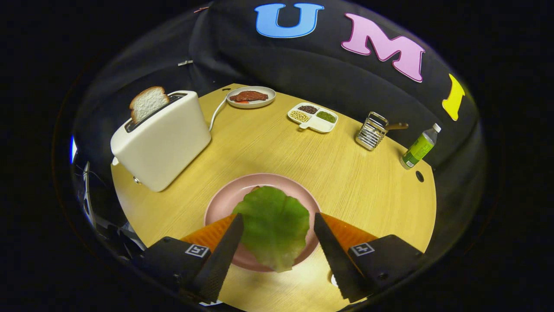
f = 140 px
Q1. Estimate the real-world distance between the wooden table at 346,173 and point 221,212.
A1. 28.9cm

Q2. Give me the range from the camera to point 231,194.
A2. 24.5cm

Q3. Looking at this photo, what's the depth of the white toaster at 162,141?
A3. 20.0cm

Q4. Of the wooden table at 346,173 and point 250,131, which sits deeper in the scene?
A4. point 250,131

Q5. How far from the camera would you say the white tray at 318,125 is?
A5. 41.3cm

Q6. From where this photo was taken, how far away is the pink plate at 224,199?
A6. 23.5cm

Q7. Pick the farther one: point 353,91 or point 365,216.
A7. point 353,91

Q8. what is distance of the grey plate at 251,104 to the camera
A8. 45.8cm

